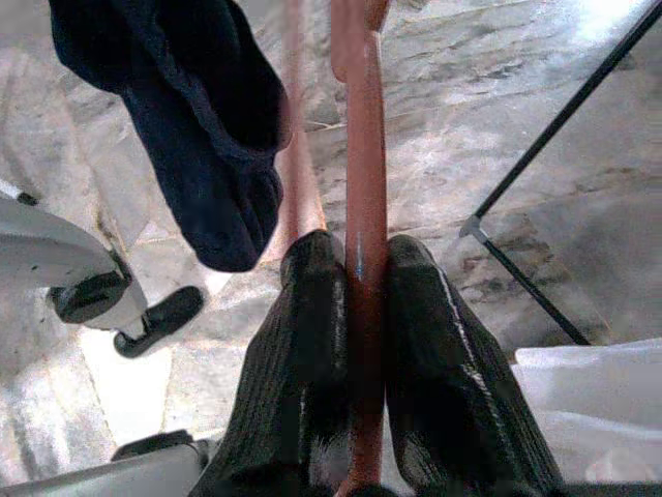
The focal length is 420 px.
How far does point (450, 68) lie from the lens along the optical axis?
0.995m

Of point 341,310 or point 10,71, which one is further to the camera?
point 10,71

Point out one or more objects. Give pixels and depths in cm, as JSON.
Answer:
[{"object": "pink bar", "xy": [364, 207], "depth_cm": 8.6}]

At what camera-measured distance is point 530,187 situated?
86.4cm

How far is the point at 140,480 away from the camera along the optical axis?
0.319m

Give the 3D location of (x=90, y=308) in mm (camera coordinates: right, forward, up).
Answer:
(-270, 465, -72)

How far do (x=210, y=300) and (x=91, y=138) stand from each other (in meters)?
0.509

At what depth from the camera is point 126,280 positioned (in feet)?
1.726

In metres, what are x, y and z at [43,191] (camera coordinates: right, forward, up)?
(-0.629, 0.908, 0.115)

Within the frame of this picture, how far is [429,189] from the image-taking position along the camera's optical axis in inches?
34.09

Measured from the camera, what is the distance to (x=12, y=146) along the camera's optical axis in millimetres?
964

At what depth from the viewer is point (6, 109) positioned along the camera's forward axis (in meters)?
1.015

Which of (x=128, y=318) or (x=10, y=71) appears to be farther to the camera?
(x=10, y=71)

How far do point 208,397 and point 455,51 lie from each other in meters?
0.943

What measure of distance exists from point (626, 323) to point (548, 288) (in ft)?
0.462

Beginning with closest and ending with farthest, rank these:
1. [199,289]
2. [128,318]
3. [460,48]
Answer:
[128,318] → [199,289] → [460,48]

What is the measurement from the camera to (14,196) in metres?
0.891

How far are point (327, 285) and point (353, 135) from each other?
0.040 m
